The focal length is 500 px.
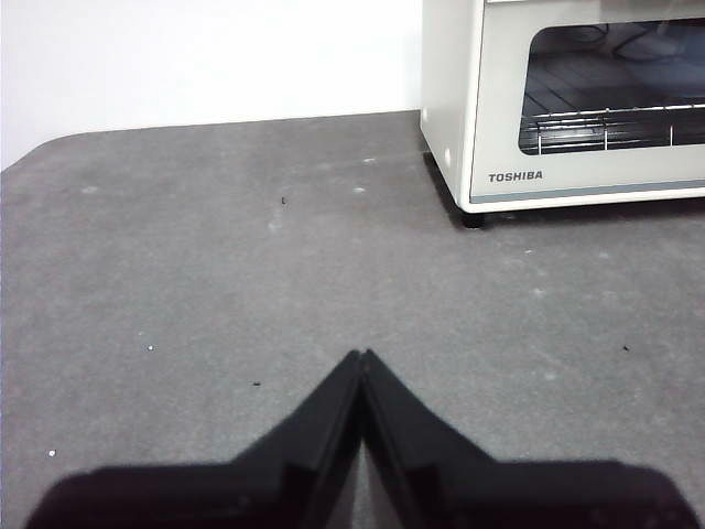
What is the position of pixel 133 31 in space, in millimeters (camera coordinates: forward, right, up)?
(627, -283, 292)

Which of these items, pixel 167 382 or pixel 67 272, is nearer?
pixel 167 382

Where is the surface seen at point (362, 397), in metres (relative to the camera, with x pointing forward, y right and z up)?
(0.109, 0.000, -0.029)

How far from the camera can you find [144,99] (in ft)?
2.204

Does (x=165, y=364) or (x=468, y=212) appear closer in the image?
(x=165, y=364)

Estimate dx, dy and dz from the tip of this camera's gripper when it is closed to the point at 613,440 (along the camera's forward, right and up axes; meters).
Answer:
(0.119, 0.120, -0.055)

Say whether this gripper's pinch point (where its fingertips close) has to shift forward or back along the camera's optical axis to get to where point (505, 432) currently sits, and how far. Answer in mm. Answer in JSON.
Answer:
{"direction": "forward", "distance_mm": 125}

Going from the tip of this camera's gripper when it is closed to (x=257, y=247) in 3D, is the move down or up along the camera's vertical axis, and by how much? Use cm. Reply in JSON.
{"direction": "up", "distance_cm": 4.4}

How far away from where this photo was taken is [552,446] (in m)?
0.241

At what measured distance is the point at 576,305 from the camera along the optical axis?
1.080 feet

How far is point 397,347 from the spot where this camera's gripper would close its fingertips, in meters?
0.182

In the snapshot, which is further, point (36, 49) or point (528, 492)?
point (36, 49)

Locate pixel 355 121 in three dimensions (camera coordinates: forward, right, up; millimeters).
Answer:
(677, -8, 194)

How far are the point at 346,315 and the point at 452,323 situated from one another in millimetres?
69

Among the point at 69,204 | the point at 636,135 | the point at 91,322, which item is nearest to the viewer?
the point at 91,322

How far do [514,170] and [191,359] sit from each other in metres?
0.265

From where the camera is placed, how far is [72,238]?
43.9cm

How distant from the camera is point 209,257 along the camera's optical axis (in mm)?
402

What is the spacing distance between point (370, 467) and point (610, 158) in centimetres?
34.7

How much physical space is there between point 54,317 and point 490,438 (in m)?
0.296

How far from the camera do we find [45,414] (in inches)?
10.76

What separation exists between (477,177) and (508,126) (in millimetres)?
43

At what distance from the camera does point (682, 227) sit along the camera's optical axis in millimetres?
405

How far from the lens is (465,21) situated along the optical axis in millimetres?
338

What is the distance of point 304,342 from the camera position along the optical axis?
31.1 cm

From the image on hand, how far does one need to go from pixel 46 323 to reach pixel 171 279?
3.32 inches

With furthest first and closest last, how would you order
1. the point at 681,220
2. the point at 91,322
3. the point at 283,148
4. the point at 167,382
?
the point at 283,148 > the point at 681,220 > the point at 91,322 > the point at 167,382
